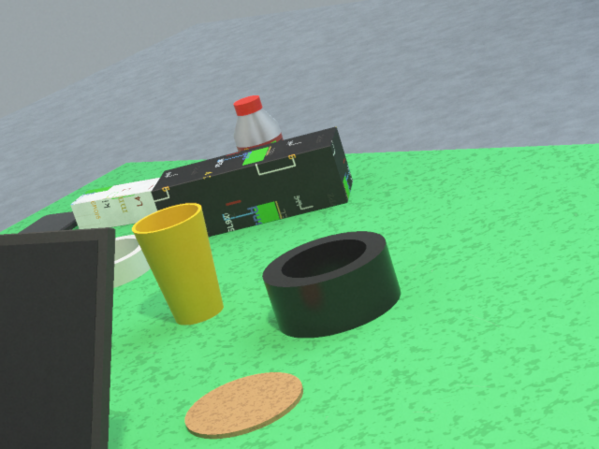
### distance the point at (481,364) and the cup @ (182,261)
Straight line: 0.3 m.

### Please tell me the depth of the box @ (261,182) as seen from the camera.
That's 1.5 m.

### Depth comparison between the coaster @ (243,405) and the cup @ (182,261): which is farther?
That would be the cup.

